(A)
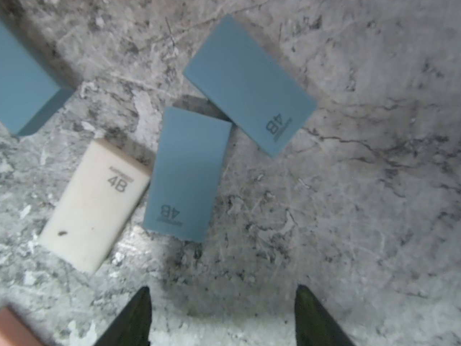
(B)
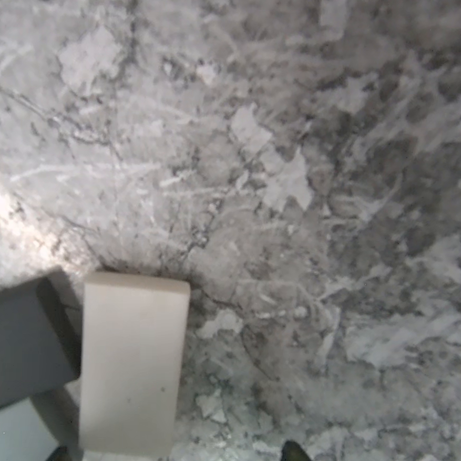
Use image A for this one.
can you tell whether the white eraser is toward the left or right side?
left
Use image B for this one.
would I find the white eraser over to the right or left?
left
